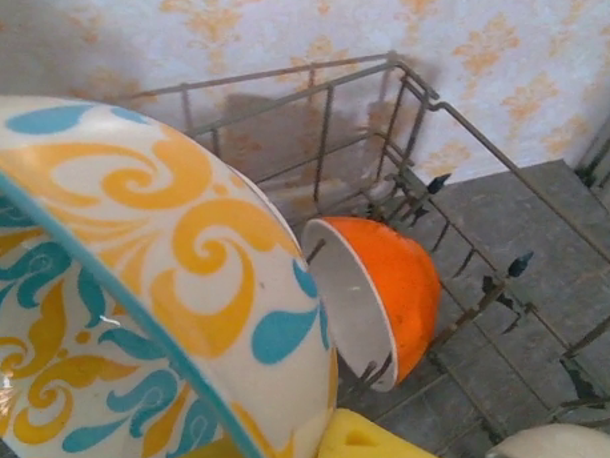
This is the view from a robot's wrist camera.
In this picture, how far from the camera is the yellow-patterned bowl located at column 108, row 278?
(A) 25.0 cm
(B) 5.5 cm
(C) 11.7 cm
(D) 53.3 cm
B
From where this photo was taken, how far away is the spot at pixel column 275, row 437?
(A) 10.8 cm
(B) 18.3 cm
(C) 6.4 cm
C
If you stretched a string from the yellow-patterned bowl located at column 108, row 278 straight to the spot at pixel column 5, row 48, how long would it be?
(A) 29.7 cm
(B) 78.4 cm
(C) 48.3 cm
A
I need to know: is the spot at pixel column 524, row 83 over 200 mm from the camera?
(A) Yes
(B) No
A
